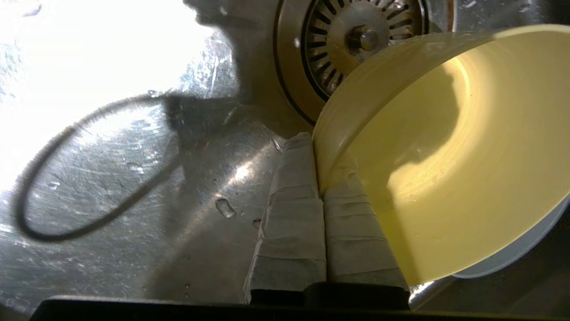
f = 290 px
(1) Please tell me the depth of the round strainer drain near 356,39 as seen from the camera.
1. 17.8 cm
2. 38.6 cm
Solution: 1
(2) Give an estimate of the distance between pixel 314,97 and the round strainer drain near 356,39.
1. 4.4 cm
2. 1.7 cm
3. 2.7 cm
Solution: 1
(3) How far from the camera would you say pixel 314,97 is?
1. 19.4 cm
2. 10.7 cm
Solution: 1
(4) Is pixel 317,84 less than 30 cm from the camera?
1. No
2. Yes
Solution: 2
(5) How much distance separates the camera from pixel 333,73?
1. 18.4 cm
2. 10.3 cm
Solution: 1
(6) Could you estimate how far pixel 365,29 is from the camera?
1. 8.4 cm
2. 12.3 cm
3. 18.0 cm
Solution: 3
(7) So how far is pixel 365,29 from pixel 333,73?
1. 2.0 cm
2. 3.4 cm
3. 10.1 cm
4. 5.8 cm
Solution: 2
